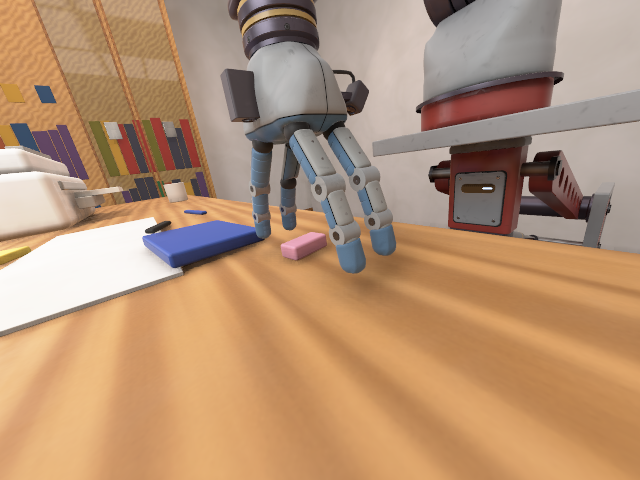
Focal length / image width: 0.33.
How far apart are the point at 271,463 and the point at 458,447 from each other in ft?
0.205

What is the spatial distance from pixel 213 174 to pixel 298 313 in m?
3.500

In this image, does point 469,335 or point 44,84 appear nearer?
point 469,335

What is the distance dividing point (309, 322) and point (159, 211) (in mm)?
966

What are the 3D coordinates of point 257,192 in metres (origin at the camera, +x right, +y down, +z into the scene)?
(-0.066, -0.050, 0.245)

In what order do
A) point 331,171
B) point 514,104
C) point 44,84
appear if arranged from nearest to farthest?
point 331,171, point 514,104, point 44,84

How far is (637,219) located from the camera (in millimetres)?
1476

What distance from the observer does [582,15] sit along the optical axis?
1.416 m

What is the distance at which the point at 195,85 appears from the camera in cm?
289.7

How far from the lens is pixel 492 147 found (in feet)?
1.210

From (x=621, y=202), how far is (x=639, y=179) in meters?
0.151

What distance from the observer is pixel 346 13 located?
2.634 meters

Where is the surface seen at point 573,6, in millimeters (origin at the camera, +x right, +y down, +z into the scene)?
(1565, -1442, 1432)

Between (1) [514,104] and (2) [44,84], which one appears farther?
(2) [44,84]

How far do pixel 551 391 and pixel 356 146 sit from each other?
171 mm

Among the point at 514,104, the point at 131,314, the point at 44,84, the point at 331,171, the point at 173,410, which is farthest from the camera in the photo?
the point at 44,84

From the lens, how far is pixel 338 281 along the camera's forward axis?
0.628 feet

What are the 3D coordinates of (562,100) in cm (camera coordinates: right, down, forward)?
(164.8, -94.8, 157.6)

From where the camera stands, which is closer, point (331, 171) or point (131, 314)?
point (331, 171)

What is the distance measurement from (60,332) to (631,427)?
1.020 ft

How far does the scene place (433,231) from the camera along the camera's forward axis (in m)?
0.275

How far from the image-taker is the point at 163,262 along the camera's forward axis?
282mm

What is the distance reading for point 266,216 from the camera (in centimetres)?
26.9
